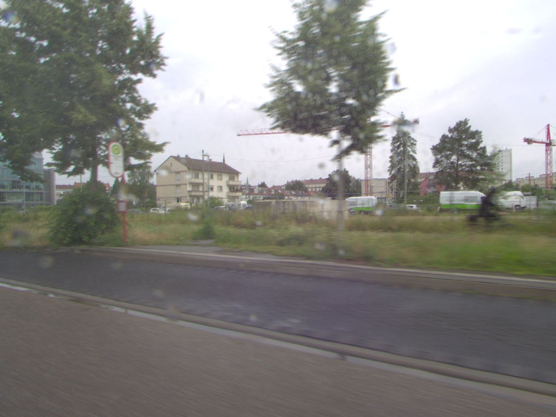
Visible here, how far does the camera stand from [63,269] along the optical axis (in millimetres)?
9691

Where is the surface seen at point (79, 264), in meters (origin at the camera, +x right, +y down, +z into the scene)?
(-5.28, 1.45, 10.45)

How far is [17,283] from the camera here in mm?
8307

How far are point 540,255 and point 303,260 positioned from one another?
4.95 meters

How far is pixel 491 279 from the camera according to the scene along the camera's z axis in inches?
248

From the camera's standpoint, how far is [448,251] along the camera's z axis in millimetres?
8090

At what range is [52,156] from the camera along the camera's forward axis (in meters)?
15.8

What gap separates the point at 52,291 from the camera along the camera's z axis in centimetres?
745

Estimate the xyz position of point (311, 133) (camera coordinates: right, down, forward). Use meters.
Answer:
(0.78, -1.65, 8.50)

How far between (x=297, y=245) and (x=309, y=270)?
3643 mm

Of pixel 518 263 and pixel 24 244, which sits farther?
pixel 24 244

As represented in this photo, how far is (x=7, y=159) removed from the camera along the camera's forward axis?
860 inches

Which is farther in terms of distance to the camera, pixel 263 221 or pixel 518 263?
pixel 263 221

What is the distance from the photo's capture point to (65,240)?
13.2m

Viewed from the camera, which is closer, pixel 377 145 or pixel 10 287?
pixel 10 287

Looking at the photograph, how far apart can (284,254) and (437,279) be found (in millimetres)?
4515

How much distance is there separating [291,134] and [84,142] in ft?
27.2

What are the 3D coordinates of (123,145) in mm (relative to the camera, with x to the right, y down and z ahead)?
(-5881, -2313, 14815)

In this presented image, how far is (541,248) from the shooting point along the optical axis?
8.28 m

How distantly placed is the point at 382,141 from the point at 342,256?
11.3 feet

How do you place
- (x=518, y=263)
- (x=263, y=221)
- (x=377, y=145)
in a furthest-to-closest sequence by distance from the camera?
(x=263, y=221) > (x=377, y=145) > (x=518, y=263)

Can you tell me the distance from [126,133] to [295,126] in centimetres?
862

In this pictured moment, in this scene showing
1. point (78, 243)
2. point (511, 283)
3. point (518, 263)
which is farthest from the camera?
point (78, 243)
